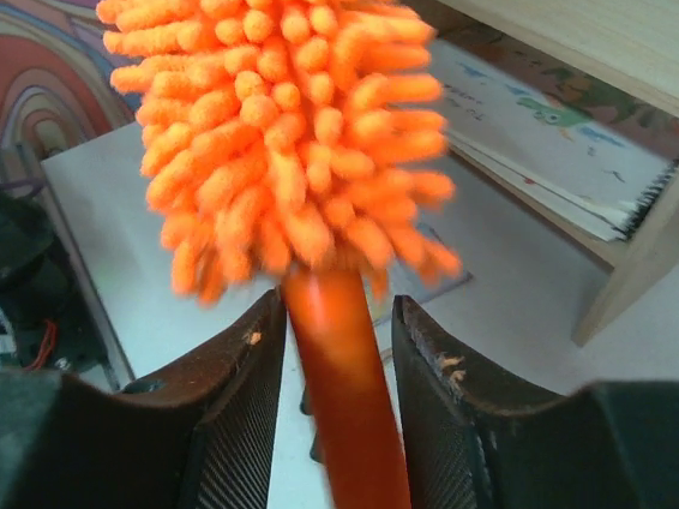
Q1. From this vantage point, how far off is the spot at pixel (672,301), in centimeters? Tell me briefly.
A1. The estimated depth of the spot at pixel (672,301) from the camera is 45.3 cm.

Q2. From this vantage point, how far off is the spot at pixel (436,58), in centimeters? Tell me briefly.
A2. The estimated depth of the spot at pixel (436,58) from the camera is 49.3 cm.

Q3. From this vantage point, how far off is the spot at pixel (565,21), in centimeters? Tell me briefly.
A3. The estimated depth of the spot at pixel (565,21) from the camera is 30.9 cm.

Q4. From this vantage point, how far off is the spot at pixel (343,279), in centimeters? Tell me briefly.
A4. The estimated depth of the spot at pixel (343,279) from the camera is 14.4 cm.

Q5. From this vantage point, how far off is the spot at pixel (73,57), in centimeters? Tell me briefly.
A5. The estimated depth of the spot at pixel (73,57) from the camera is 65.7 cm.

